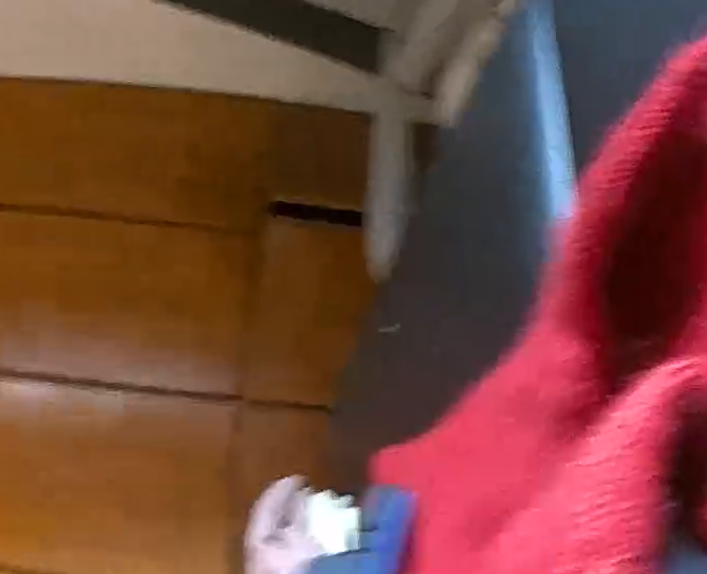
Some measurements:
- the surface at (302,305) → the surface at (607,135) length: 1.2m
- the surface at (380,20) → the surface at (63,112) length: 0.9m
- the surface at (19,275) → the surface at (351,148) length: 0.8m
- the surface at (19,275) distance from lens: 1.3m
- the surface at (302,305) distance from viewpoint: 1.4m
